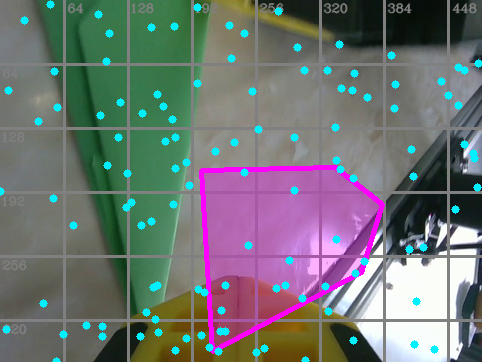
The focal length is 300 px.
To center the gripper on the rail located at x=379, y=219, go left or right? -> right
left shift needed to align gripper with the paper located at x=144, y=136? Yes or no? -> yes
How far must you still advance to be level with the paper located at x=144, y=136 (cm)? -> approx. 4.1 cm
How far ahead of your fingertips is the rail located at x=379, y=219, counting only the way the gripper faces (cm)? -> approx. 16.4 cm
